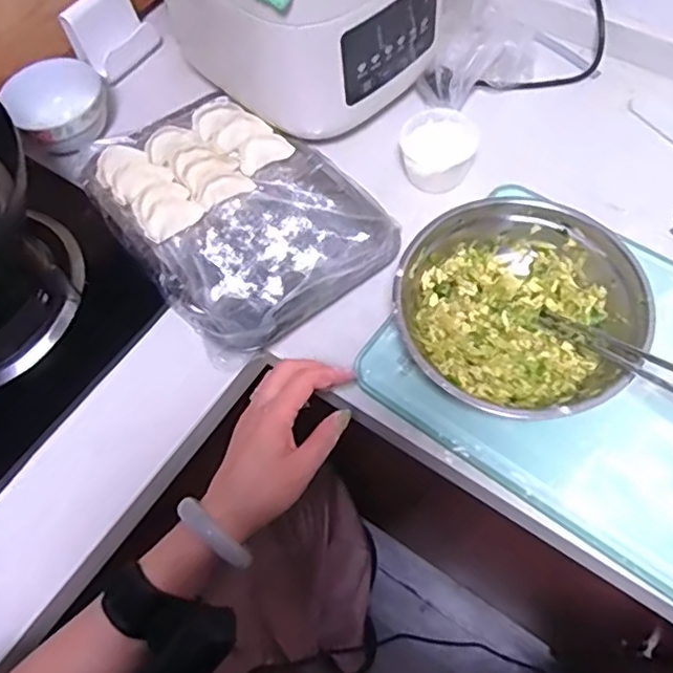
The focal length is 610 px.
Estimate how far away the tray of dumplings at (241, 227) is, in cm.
59.5
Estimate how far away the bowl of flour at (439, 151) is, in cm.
61.4
